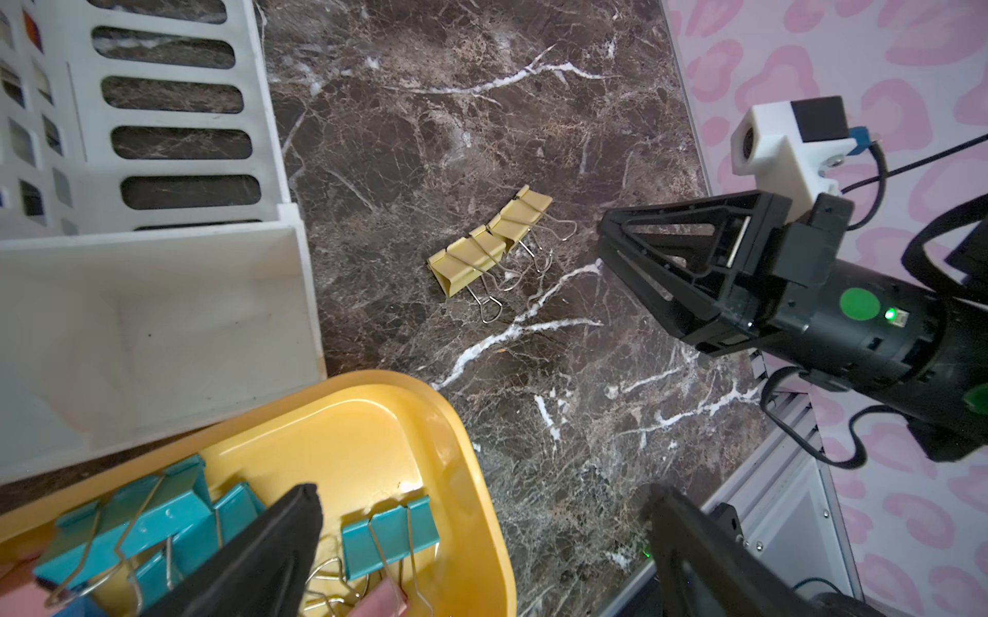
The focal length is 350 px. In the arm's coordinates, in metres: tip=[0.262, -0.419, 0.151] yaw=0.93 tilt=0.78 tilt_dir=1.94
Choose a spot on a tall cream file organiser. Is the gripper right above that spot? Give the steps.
Tall cream file organiser: at (159, 328)
Going straight down, the gripper lands at: (381, 432)
Gap right in the picture ≈ -0.108 m
Gap up in the picture ≈ 0.053 m
Picture right, in the arm's axes = (cos(yaw), sin(yaw)) = (cos(0.93), sin(0.93)) = (0.598, 0.802)
Picture up, in the arm's axes = (-sin(yaw), cos(yaw)) = (-0.802, 0.598)
Move = gap right × picture right + gap up × picture up = -0.108 × (0.598, 0.802) + 0.053 × (-0.802, 0.598) = (-0.107, -0.055) m
Goal = tip + move = (0.262, -0.419) + (-0.107, -0.055) = (0.155, -0.474) m
Length of the move = √((-0.107)² + (-0.055)²) = 0.120 m
Lined up (within 0.02 m)? 0.120 ≥ 0.02, so no
